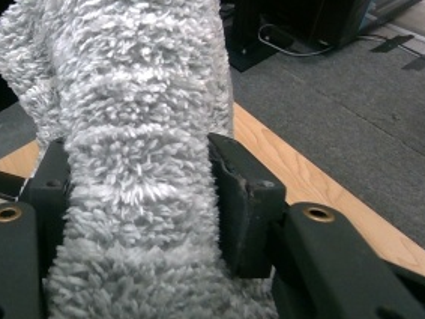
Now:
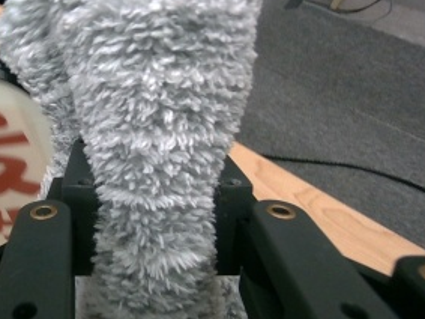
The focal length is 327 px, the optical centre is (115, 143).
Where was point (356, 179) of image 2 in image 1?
out of view
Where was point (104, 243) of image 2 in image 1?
moved
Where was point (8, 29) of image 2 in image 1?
moved
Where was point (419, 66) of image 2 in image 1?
out of view
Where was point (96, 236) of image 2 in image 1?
moved
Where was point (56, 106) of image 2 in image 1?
moved
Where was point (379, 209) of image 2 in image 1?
out of view
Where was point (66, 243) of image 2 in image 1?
on the gripper
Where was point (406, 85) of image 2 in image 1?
out of view
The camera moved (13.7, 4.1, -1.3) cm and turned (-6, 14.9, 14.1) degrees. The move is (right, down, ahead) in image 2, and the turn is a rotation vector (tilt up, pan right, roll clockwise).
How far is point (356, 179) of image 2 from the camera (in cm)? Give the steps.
Match in image 1: out of view, so can't triangulate
Estimated depth ~ 95.9 cm
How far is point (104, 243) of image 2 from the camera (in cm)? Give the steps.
Match in image 1: it moved, so can't triangulate
Estimated depth ~ 7.8 cm
